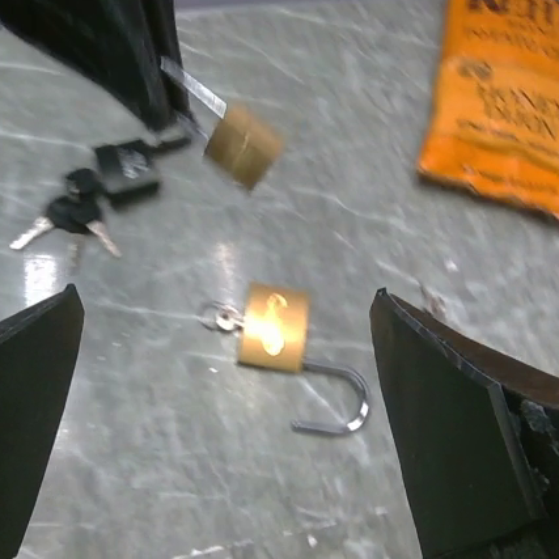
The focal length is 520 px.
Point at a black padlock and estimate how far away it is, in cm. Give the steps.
Location: (130, 178)
Edges: (121, 143), (134, 199)
Apparent span = √((134 − 121)² + (199 − 143)²) = 57 px
True span ≈ 5.2 cm
Depth = focal length × true span ÷ apparent span = 520 × 5.2 ÷ 57 = 47.4 cm
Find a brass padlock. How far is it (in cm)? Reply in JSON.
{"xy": [242, 145], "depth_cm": 19.7}
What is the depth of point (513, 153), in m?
0.492
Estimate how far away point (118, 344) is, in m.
0.416
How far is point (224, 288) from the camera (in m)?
0.442
